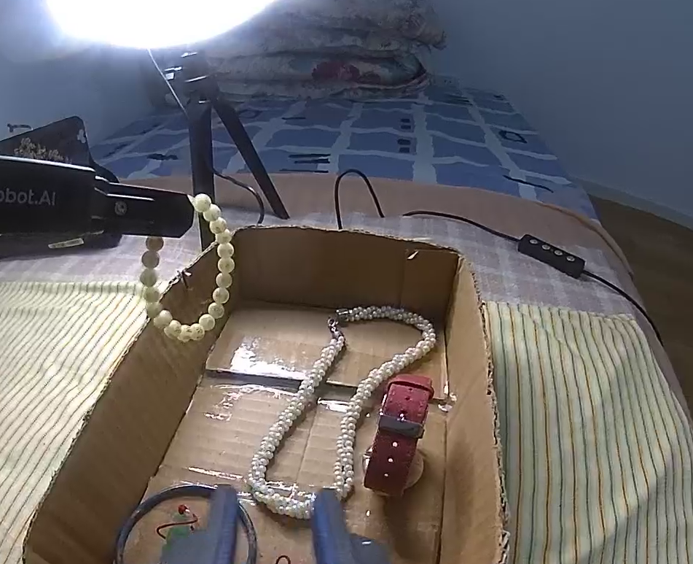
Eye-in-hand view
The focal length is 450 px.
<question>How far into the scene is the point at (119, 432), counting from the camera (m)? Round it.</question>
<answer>0.19 m</answer>
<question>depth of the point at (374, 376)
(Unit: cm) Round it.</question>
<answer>26 cm</answer>
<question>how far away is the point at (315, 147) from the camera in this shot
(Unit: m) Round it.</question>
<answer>0.75 m</answer>
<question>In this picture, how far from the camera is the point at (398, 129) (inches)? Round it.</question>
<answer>34 in</answer>
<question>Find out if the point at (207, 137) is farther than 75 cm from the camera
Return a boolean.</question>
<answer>False</answer>
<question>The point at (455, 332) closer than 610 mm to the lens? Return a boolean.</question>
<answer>True</answer>
